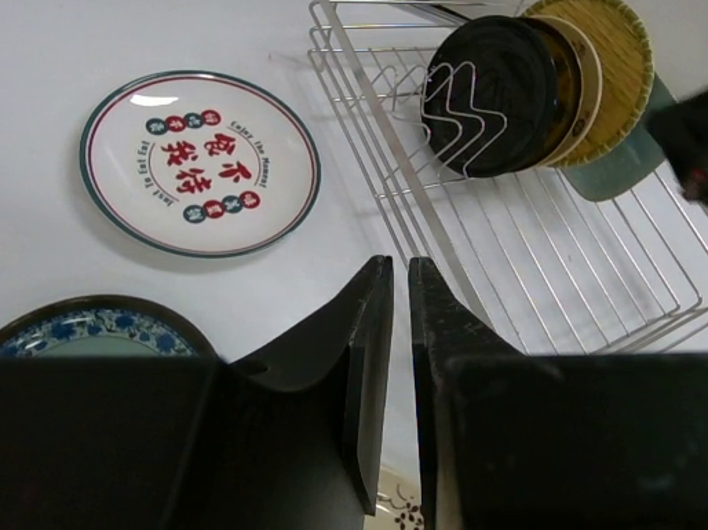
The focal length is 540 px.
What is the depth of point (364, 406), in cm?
9.4
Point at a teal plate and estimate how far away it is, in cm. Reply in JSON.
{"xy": [92, 324], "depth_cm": 34.1}
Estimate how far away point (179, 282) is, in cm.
38.0
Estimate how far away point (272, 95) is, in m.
0.479
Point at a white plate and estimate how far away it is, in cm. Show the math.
Pixel: (197, 161)
Endpoints: (80, 164), (318, 164)
Size in the image = 318 - 80 = 238 px
Physical size: about 17.6 cm
Distance = focal length * physical size / size in the image = 540 * 17.6 / 238 = 39.9 cm
